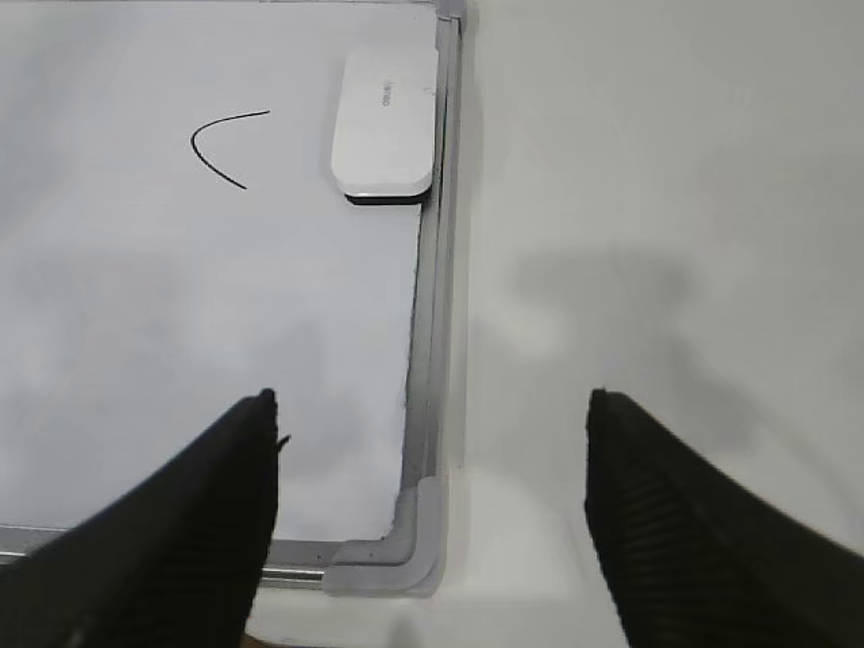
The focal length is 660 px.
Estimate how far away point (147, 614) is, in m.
0.068
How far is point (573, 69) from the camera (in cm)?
48.8
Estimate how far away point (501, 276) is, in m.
0.388
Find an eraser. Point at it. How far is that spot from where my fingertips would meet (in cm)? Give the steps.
Where the fingertips would meet: at (428, 438), depth ~ 12.1 cm
Eraser: at (384, 122), depth ~ 40.8 cm
Forward = object depth - fingertip depth = 40.8 - 12.1 = 28.7 cm
Right of the fingertips ~ -3.0 cm
Down from the fingertips ~ -13.4 cm
Straight-line distance = sqrt(forward**2 + right**2 + down**2) = sqrt(28.7**2 + (-3.0)**2 + (-13.4)**2) = 31.8 cm
